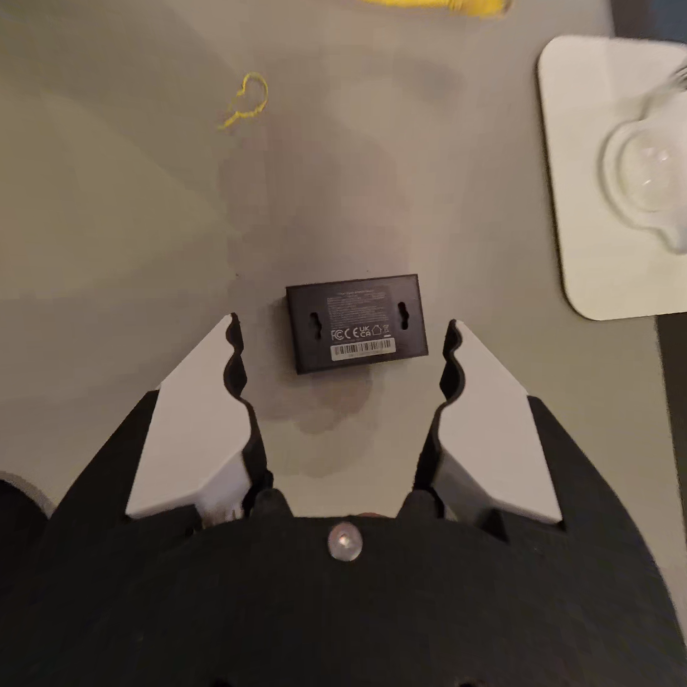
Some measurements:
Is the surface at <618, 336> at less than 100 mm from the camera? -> nope
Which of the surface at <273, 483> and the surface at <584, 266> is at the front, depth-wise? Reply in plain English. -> Pretty sure it's the surface at <273, 483>.
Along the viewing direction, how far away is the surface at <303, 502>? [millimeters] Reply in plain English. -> It's 189 mm away.
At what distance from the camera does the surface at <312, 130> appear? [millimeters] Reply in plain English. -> About 199 mm from the camera.
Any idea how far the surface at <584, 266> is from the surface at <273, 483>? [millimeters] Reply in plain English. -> That's roughly 279 mm.
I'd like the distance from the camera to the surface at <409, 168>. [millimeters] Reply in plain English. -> 209 mm from the camera.
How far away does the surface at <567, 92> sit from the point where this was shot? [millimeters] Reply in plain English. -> Around 227 mm.
